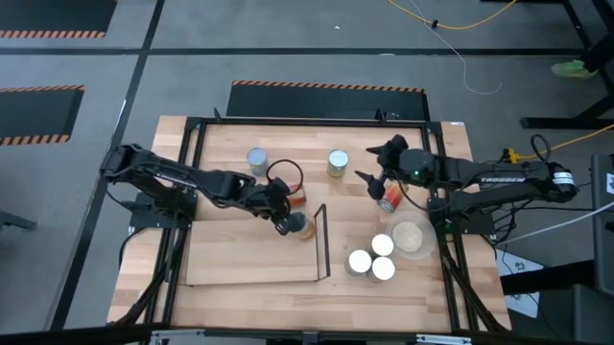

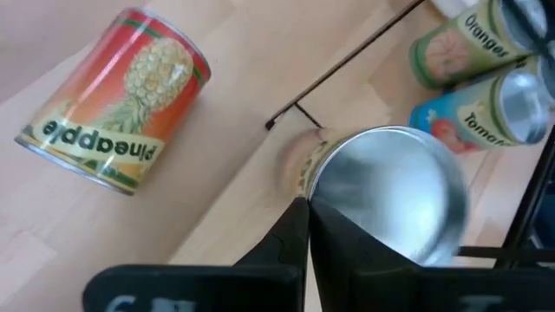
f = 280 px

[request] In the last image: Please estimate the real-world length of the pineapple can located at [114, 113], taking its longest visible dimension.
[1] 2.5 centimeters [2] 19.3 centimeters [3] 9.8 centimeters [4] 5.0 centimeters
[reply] 3
